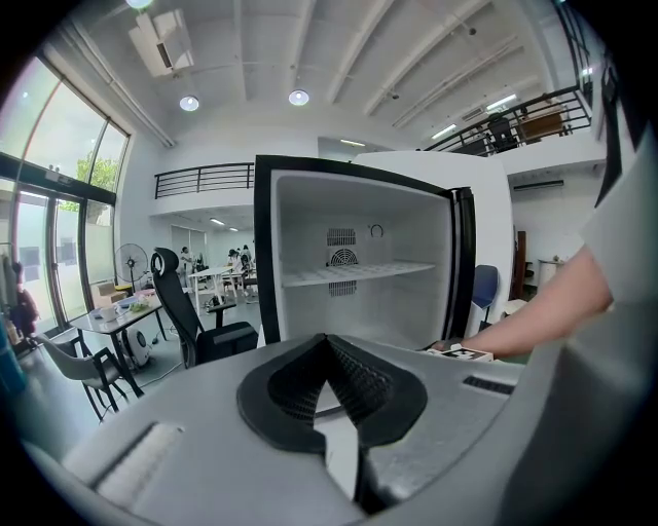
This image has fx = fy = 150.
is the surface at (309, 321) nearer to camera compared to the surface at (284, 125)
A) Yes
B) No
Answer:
A)
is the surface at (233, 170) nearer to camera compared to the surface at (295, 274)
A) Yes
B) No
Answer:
B)
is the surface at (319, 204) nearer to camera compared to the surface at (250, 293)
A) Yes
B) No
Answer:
A)
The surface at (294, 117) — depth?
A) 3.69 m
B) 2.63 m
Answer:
A)
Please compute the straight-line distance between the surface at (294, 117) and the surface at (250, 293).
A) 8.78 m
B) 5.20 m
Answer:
B)
